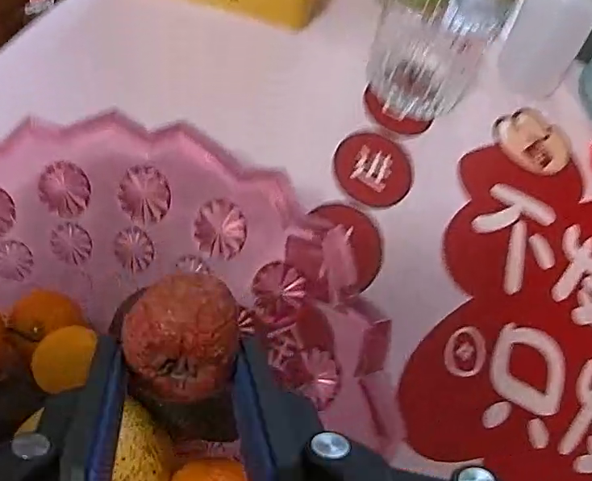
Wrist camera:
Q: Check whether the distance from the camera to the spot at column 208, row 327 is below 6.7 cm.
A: No
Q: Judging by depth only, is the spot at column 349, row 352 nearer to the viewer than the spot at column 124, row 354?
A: No
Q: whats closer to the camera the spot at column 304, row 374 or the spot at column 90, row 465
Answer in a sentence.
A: That's the spot at column 90, row 465.
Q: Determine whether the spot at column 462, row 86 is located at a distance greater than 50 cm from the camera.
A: No
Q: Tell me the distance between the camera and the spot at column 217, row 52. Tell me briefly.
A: 35.5 cm or so.
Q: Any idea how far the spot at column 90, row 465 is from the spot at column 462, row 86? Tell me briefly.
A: Close to 36.2 cm.
